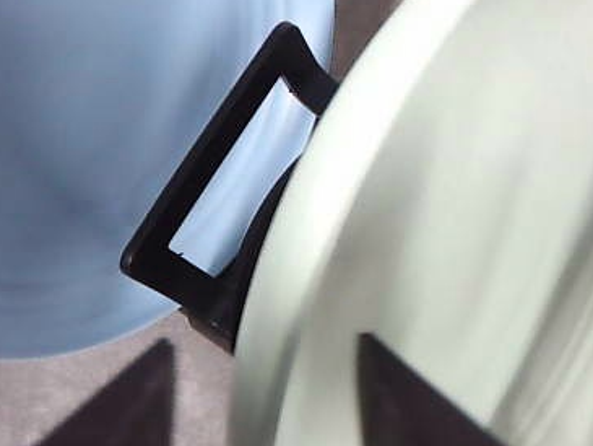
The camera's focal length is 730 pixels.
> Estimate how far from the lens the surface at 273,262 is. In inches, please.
4.5
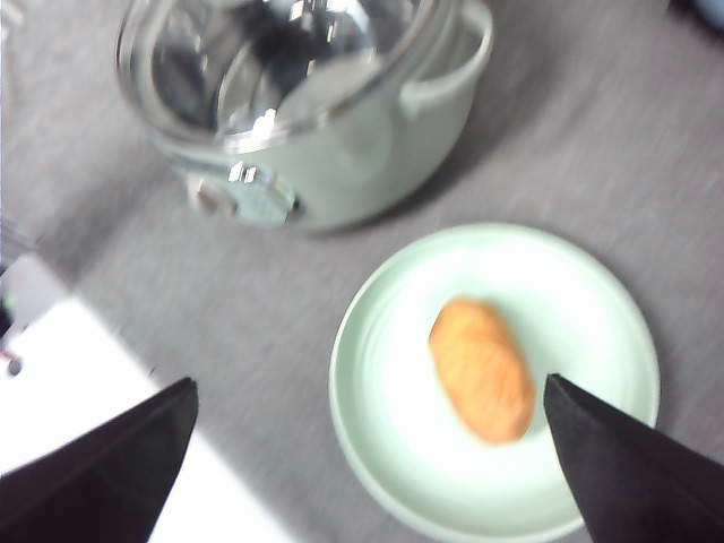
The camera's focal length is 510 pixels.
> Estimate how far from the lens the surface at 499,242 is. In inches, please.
14.0
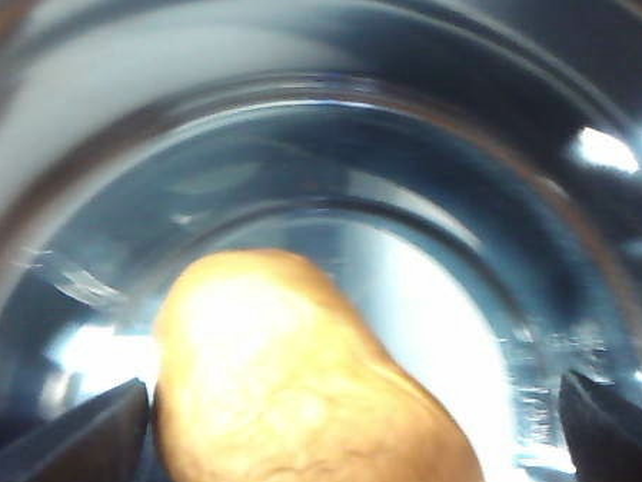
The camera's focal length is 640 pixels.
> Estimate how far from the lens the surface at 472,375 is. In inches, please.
8.1
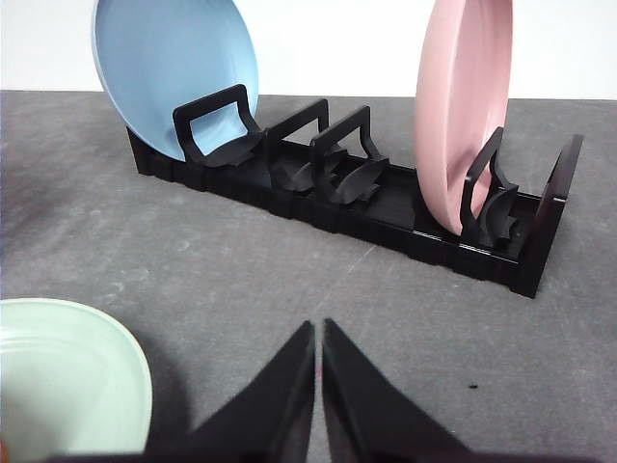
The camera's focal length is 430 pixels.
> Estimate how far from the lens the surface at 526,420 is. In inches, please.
9.0
